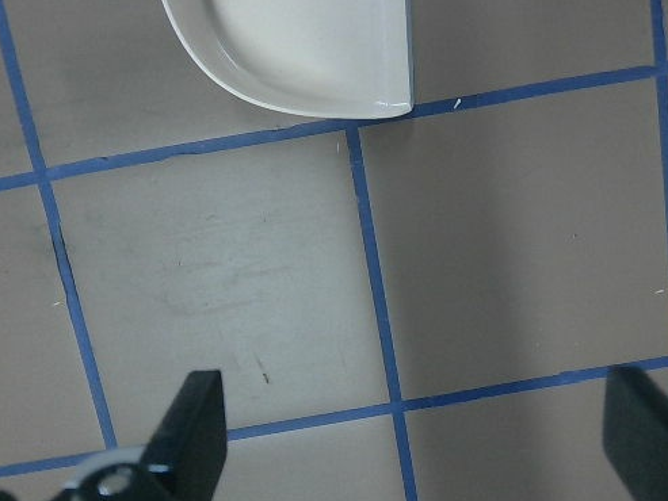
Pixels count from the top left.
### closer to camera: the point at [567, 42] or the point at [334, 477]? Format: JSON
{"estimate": "point at [567, 42]"}

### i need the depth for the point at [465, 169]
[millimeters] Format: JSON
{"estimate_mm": 481}

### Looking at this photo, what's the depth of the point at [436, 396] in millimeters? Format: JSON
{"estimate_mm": 524}

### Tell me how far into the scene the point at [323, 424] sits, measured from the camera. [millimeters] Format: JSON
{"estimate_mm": 533}

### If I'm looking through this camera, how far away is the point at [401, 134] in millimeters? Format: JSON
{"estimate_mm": 477}

